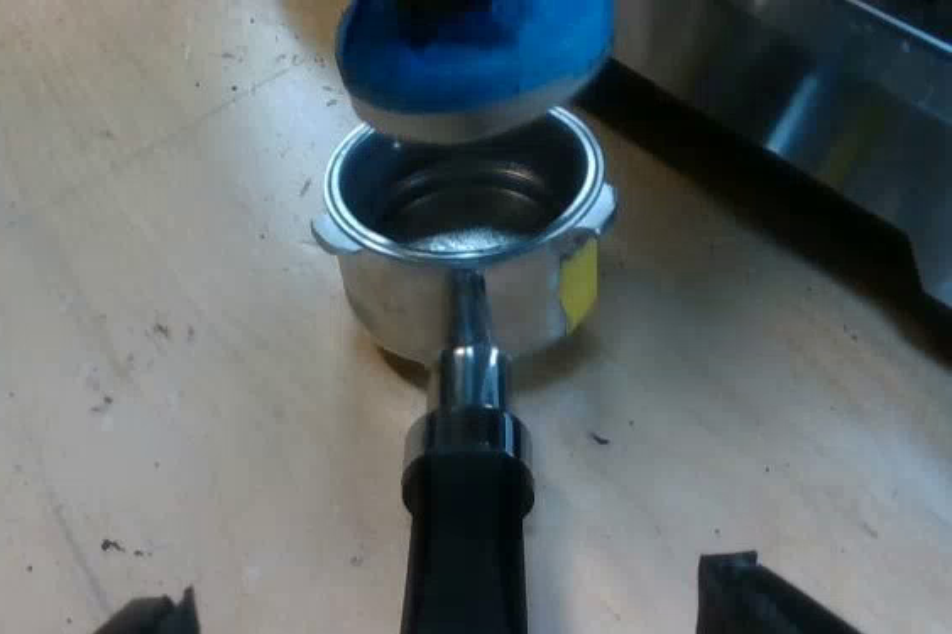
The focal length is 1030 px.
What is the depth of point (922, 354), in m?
0.242
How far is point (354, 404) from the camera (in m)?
0.232
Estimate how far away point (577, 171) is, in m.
0.219
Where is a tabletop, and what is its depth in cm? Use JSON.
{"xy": [73, 252], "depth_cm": 25.9}
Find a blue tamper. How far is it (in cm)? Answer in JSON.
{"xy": [470, 60], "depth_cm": 17.2}
